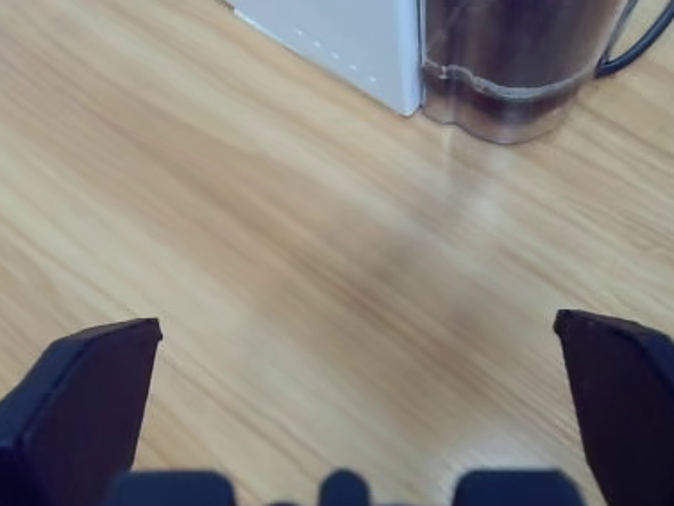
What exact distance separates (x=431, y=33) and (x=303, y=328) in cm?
14.3

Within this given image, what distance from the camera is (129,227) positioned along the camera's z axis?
304mm

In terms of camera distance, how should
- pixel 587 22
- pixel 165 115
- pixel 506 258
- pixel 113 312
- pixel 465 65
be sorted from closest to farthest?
pixel 587 22
pixel 465 65
pixel 506 258
pixel 113 312
pixel 165 115

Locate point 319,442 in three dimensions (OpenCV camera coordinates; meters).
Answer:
(-0.009, 0.094, 0.254)

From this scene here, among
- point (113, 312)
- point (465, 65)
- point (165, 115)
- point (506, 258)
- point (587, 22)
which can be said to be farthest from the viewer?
point (165, 115)

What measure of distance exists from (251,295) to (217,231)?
0.135ft

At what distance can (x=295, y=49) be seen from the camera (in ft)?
1.04

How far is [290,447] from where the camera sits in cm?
25.5

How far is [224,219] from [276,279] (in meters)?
0.04

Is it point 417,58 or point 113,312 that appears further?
point 113,312

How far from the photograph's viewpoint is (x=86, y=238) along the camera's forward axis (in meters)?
0.31

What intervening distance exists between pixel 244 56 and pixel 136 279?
13.9 centimetres

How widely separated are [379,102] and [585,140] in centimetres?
10.6

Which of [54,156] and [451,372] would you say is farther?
[54,156]

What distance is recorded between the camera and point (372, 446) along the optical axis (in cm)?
24.9

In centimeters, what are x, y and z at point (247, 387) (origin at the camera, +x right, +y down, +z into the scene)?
(-4.6, 6.9, 26.8)

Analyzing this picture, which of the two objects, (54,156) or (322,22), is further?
(54,156)

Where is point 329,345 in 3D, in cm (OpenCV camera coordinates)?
(-0.4, 4.7, 26.7)

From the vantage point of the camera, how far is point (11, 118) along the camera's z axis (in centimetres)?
33.7

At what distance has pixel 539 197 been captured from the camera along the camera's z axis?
0.890ft

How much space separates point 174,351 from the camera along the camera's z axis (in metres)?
0.28

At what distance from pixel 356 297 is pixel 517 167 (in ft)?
0.34

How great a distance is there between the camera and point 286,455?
25.5 centimetres
